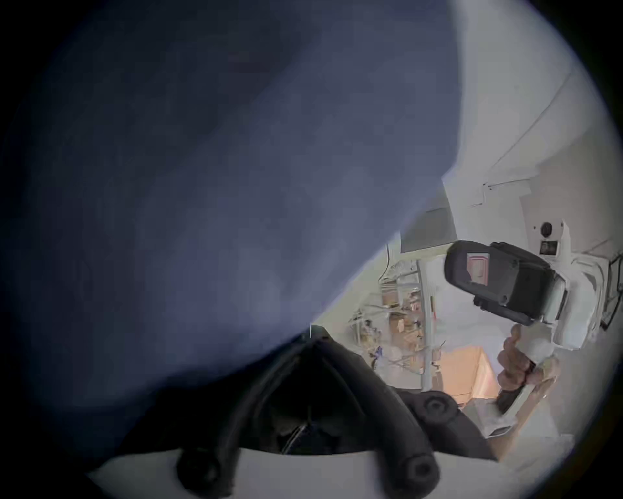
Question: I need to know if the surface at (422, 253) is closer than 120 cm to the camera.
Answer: yes

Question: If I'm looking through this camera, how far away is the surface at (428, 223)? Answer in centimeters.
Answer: around 72.1 cm

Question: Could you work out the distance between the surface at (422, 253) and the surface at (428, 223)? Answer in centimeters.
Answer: around 13.9 cm

